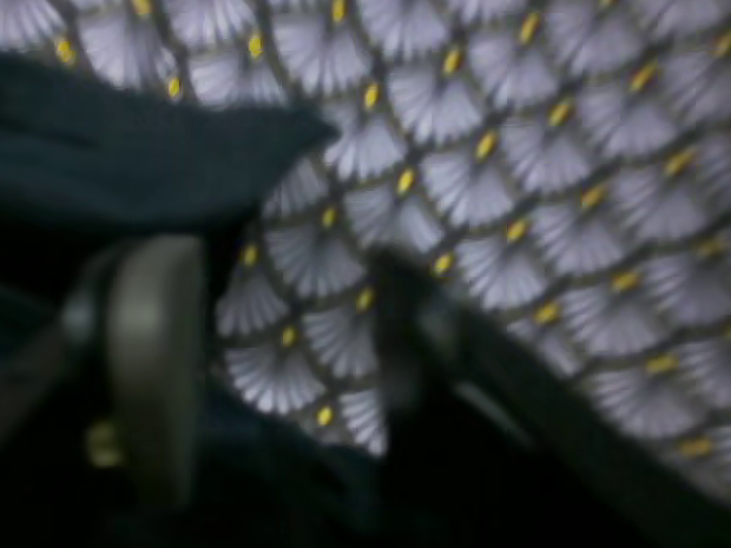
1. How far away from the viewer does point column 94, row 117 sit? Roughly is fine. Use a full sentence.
The picture puts point column 94, row 117 at a depth of 19 cm.
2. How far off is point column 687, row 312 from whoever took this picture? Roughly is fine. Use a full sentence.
Seen from the camera, point column 687, row 312 lies at a depth of 22 cm.
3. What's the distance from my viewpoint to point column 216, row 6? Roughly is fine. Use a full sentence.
Seen from the camera, point column 216, row 6 lies at a depth of 20 cm.
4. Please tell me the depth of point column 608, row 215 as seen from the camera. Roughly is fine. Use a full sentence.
Point column 608, row 215 has a depth from the camera of 22 cm.
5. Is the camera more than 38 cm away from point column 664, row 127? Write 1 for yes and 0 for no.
0
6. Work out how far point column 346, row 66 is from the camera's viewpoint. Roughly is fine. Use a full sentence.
Point column 346, row 66 has a depth from the camera of 20 cm.
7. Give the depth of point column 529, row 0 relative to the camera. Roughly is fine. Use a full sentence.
From the viewpoint of this photo, point column 529, row 0 is 22 cm away.
